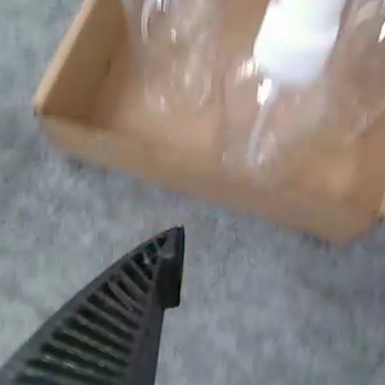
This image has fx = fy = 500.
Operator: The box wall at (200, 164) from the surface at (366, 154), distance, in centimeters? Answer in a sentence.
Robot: The direct distance between the box wall at (200, 164) and the surface at (366, 154) works out to 9.8 cm.
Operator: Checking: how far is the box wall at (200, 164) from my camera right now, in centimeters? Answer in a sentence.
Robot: By my estimate, the box wall at (200, 164) is 24.1 cm from the camera.
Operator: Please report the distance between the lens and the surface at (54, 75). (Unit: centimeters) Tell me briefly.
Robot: The surface at (54, 75) sits 24.7 cm from the camera.
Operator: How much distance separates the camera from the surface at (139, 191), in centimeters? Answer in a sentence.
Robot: The surface at (139, 191) lies at roughly 26.9 cm from the camera.
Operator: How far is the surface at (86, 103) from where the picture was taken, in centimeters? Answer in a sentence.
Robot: From the lens, the surface at (86, 103) is about 28.3 cm away.
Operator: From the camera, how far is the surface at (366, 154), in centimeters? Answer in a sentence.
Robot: The surface at (366, 154) lies at roughly 26.9 cm from the camera.
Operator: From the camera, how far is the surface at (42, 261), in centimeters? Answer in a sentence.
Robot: In camera coordinates, the surface at (42, 261) has a depth of 25.3 cm.
